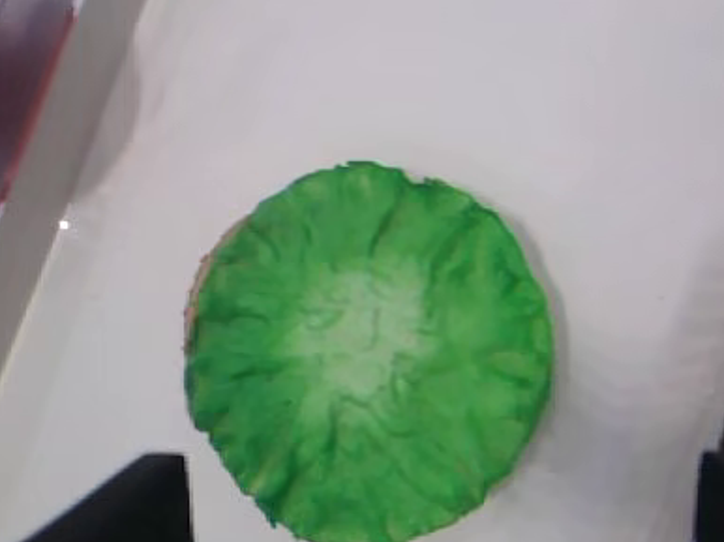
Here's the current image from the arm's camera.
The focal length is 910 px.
Side to side, the width of the frilly green lettuce leaf at (372, 353) is about 0.119 m.
